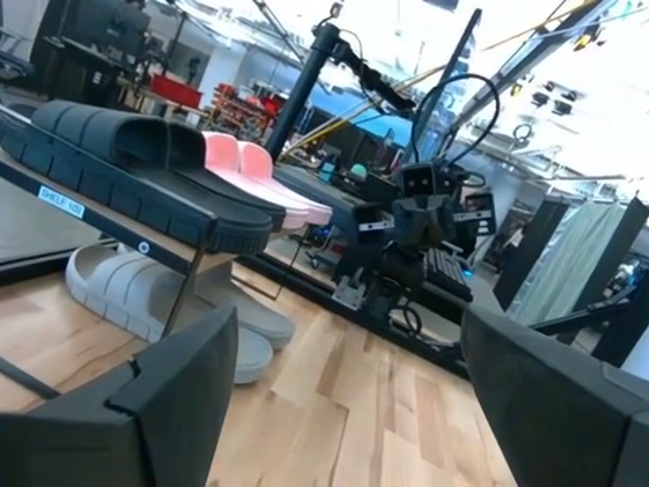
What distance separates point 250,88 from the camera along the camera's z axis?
3.859m

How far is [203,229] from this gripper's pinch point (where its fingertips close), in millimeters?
187

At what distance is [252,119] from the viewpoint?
3.540 m

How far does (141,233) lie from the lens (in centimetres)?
27.6

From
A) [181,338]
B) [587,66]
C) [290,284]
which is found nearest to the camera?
[181,338]

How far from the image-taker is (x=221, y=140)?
487 millimetres

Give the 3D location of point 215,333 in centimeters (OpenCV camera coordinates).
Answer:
(-2.2, 1.8, 8.6)

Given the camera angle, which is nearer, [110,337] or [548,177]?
[110,337]

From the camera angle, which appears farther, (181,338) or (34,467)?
(181,338)

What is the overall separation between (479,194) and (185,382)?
0.580 metres

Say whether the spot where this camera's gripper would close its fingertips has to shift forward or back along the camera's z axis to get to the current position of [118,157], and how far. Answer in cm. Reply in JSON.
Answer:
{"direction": "forward", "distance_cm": 17.9}

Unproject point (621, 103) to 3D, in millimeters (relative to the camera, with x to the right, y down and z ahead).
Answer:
(2279, -1076, 3411)

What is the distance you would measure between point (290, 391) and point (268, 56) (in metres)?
3.843

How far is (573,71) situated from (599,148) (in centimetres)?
65.7

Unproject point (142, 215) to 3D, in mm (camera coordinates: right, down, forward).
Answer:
(-119, -18, 282)

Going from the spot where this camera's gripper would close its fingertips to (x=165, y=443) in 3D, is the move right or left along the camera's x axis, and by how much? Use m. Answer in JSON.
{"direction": "left", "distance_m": 0.031}

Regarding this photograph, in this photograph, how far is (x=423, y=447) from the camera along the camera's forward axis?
0.458 metres

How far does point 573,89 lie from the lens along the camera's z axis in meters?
3.504

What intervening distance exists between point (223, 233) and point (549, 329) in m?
0.584

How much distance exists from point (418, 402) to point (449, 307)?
42.5cm

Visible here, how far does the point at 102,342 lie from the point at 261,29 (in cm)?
392.7

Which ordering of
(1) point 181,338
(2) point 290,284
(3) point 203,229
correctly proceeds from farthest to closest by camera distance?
(2) point 290,284, (3) point 203,229, (1) point 181,338

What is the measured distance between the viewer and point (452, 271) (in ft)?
3.471

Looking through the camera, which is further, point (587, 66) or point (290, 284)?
point (587, 66)

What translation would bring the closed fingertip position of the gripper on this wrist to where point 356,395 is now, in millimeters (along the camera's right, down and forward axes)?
(29, 153, 388)

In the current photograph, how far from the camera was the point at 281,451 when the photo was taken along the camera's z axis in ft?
1.155

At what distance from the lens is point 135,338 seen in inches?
16.04
